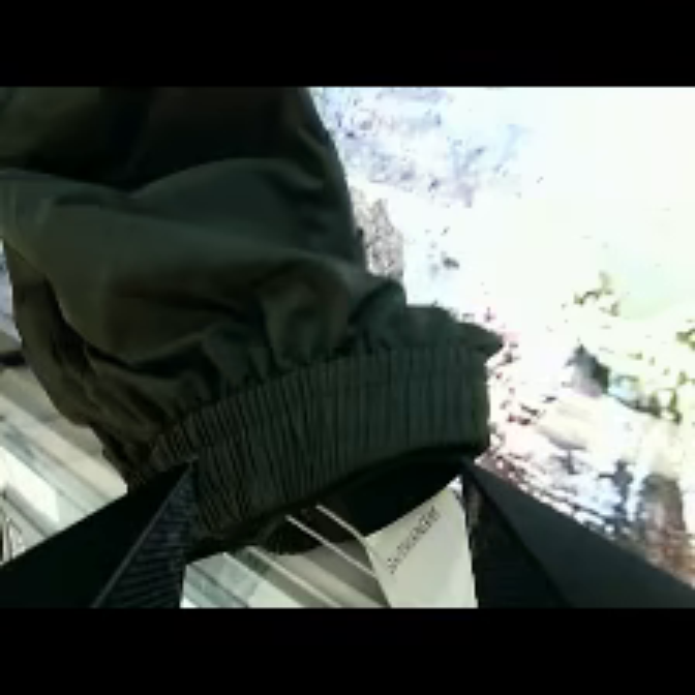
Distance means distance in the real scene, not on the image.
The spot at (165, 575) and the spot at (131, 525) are 2.0 centimetres apart.
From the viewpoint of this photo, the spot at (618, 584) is 10.6 centimetres away.
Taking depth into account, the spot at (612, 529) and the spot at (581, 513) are 1.2 centimetres apart.
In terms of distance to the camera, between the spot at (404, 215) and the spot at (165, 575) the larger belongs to the spot at (404, 215).
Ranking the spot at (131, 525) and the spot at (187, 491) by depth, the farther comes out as the spot at (187, 491).
